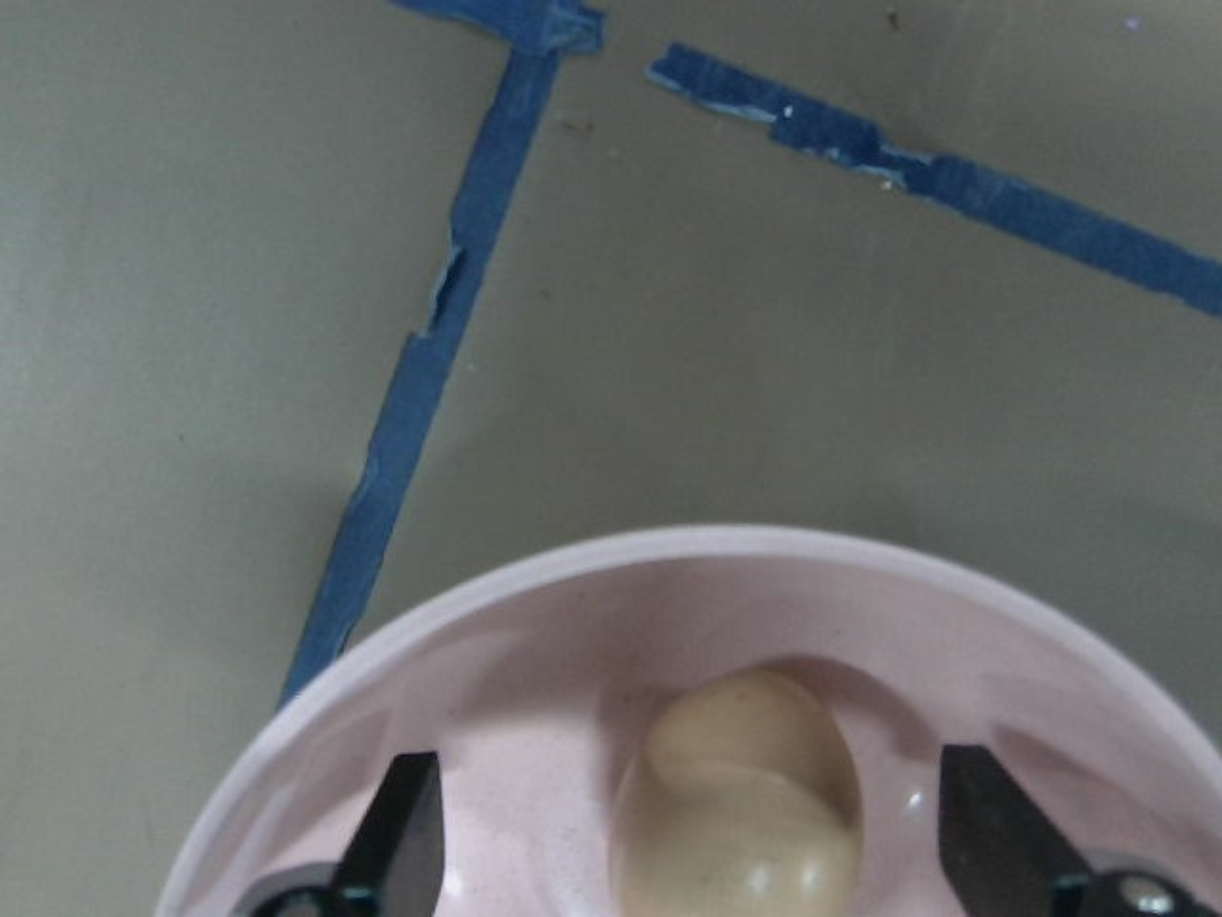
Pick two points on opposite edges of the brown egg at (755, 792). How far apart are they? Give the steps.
Actual span ≈ 4.0 cm
Endpoints: (621, 792), (858, 792)
Span in pixels = 858 − 621 = 237 px
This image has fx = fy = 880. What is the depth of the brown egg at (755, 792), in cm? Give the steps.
Distance from the camera = focal length × actual span / span in pixels = 880 × 4.0 / 237 = 14.9 cm
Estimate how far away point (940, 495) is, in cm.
17.3
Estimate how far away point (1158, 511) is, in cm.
17.4
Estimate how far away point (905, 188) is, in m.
0.168
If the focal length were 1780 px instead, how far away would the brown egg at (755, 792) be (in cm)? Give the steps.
Distance from the camera = focal length × actual span / span in pixels = 1780 × 4.0 / 237 = 30.0 cm
